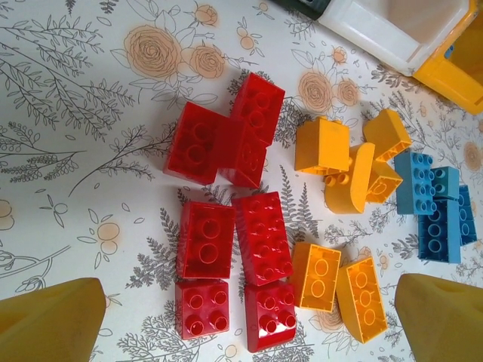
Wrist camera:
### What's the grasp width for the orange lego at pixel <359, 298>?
Approx. 3.6 centimeters.

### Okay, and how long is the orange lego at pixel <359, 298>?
Approx. 6.2 centimeters.

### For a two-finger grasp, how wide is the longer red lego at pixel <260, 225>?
Approx. 3.5 centimeters.

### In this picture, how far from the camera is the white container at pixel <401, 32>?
Approx. 27.0 centimeters.

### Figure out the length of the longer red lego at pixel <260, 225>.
Approx. 6.1 centimeters.

